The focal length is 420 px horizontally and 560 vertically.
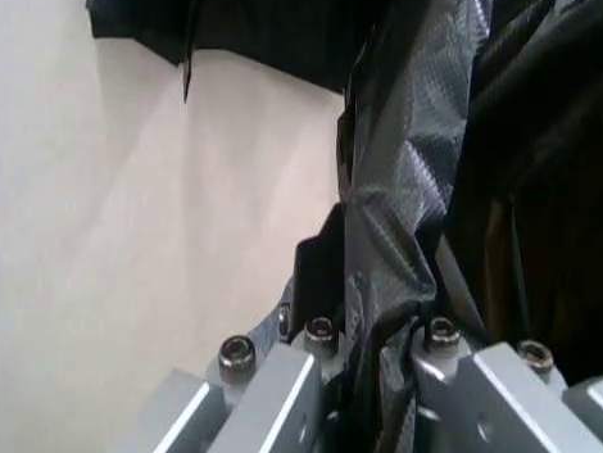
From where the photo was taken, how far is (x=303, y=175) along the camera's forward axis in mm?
419

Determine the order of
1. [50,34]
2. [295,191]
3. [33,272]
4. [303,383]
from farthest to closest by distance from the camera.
[295,191] → [33,272] → [50,34] → [303,383]

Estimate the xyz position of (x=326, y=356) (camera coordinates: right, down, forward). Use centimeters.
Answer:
(0.6, 2.3, 9.7)

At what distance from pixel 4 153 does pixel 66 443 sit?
23.1 centimetres

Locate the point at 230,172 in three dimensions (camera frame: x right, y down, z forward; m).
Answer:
(-0.065, -0.037, 0.391)

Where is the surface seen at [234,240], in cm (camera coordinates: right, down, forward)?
(-6.6, 1.1, 41.7)

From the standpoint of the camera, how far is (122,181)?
358mm

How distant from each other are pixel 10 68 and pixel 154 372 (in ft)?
0.800

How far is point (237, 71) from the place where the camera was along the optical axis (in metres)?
0.361

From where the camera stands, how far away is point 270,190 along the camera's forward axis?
0.412 m

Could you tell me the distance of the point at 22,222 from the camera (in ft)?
1.118

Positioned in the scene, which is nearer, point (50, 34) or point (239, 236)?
point (50, 34)

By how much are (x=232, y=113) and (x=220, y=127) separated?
0.015 meters

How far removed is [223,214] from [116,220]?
0.094m

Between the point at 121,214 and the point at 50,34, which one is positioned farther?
the point at 121,214

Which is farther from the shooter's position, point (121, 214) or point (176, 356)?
point (176, 356)

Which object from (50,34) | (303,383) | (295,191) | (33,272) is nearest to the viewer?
(303,383)

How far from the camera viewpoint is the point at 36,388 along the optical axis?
1.293 feet

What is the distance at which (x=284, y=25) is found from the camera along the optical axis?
1.130 ft

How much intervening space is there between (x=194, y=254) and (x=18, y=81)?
0.172 metres

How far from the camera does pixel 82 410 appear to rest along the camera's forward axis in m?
0.419

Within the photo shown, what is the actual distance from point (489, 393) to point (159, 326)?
39.0 centimetres

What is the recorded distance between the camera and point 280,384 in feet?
0.256
